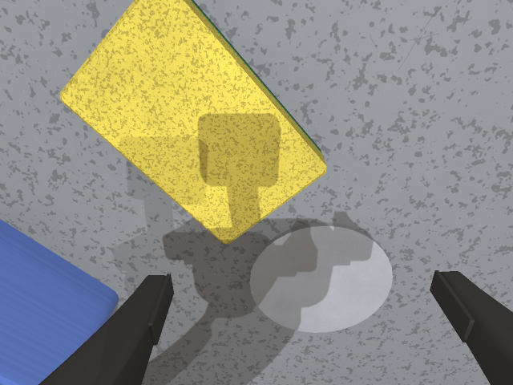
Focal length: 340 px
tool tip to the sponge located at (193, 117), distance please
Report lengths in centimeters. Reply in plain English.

About 9.3 centimetres straight-line.

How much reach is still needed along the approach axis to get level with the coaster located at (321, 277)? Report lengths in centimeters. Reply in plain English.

Approx. 10.2 centimetres.

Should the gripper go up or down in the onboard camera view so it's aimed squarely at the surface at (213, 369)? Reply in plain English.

Move the hand down.

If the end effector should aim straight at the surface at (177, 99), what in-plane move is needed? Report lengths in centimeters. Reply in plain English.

Shift 4.8 centimetres left and 3.4 centimetres up.

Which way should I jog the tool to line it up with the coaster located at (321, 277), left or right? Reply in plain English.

Easy: right.

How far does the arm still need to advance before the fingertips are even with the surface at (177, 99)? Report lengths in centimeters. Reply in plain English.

Something like 7.9 centimetres.

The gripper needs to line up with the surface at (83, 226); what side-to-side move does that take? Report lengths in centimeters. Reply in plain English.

Looks like 12.5 centimetres left.

